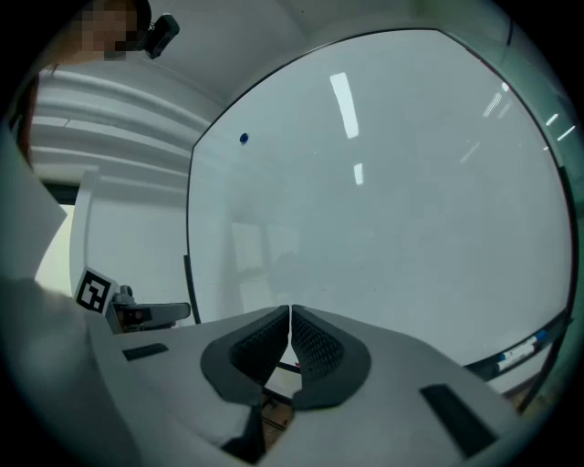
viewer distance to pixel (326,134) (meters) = 0.220
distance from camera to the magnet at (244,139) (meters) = 0.342
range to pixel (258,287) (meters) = 0.298
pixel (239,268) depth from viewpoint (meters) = 0.332
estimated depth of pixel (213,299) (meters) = 0.403
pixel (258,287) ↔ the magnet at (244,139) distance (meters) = 0.410
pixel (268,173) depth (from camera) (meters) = 0.288
